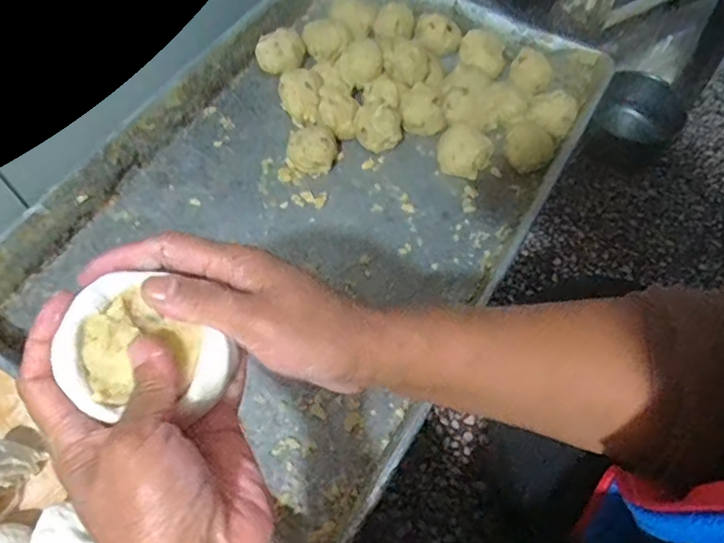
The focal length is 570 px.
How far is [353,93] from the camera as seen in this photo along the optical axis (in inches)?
25.63

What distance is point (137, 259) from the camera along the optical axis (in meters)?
0.294

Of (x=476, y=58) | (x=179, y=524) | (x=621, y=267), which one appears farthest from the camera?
(x=621, y=267)

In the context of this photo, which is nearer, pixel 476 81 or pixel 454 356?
pixel 454 356

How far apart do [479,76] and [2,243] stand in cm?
48.4

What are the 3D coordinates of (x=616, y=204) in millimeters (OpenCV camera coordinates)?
(412, -108, 913)

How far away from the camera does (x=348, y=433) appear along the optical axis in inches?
18.07

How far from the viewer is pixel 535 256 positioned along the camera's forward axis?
853 mm

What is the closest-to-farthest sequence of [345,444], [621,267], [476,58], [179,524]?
[179,524] → [345,444] → [476,58] → [621,267]

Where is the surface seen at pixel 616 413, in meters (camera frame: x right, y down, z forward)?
(0.126, 0.070, 0.276)

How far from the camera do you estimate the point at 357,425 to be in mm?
462

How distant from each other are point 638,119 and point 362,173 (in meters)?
0.625

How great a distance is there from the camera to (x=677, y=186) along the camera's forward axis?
3.050 feet

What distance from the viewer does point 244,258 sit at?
11.20 inches

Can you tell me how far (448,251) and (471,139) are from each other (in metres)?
0.122

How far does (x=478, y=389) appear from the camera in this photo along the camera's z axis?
0.291 meters

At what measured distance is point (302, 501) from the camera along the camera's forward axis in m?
0.433

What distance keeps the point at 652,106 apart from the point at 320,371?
928mm

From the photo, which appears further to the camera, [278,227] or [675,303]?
[278,227]

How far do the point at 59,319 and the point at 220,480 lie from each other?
0.106 m

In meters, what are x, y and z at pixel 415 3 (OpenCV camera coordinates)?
(0.065, -0.324, 0.698)

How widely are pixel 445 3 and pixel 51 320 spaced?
581 millimetres

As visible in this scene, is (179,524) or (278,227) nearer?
(179,524)
